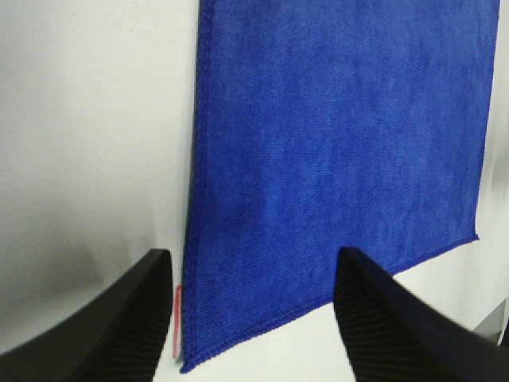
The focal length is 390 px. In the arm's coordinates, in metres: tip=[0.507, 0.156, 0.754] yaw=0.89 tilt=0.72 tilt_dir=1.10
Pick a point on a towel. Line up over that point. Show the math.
Towel: at (334, 143)
Going straight down, the gripper lands at: (191, 242)
Gap right in the image ≈ 0.093 m
Gap up in the image ≈ 0.028 m
Image right, in the arm's axes = (cos(yaw), sin(yaw)) = (cos(0.89), sin(0.89)) = (0.629, 0.777)
Image up, in the arm's axes = (-sin(yaw), cos(yaw)) = (-0.777, 0.629)
Move = gap right × image right + gap up × image up = 0.093 × (0.629, 0.777) + 0.028 × (-0.777, 0.629) = (0.037, 0.090) m
Target = tip + move = (0.507, 0.156) + (0.037, 0.090) = (0.544, 0.246) m
Length of the move = √(0.037² + 0.090²) = 0.097 m
Lined up already (within 0.02 m)? 0.097 ≥ 0.02, so no
